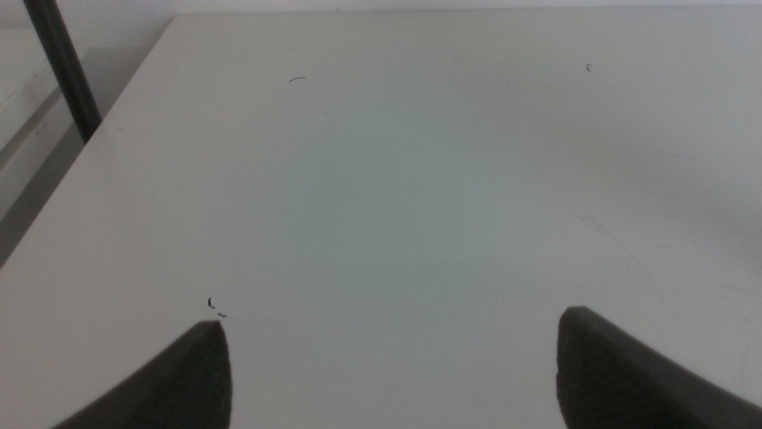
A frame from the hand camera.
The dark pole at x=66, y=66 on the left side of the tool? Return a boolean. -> true
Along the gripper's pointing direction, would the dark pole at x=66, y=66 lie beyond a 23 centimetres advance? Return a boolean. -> true
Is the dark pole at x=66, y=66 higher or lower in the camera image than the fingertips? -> higher
